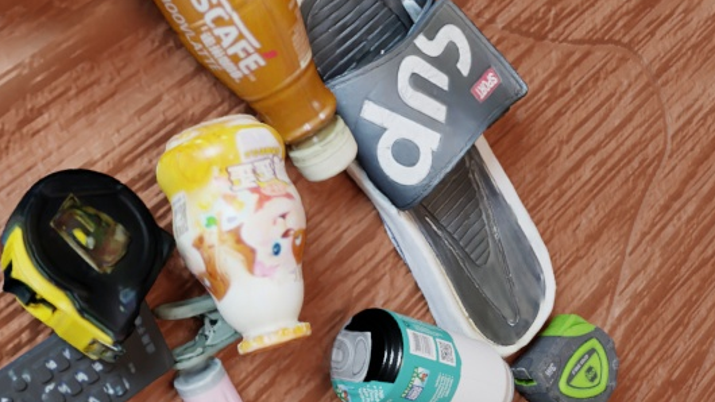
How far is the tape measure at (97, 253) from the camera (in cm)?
54.3
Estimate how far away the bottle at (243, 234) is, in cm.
58.3
